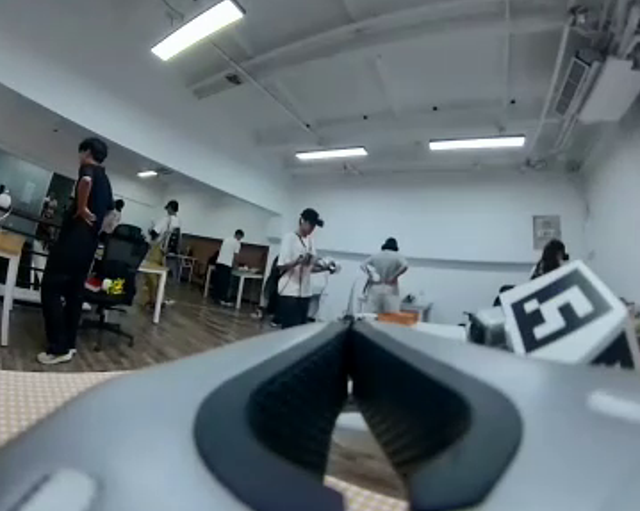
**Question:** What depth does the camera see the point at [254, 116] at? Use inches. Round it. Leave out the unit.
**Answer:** 157

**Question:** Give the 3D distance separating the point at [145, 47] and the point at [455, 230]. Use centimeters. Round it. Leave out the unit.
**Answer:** 534

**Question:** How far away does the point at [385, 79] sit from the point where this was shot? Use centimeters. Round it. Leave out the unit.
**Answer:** 264

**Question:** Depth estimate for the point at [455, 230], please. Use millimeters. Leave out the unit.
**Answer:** 4002

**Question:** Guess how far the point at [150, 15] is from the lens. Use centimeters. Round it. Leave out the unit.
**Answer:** 205

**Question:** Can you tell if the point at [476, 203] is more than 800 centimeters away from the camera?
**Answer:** no

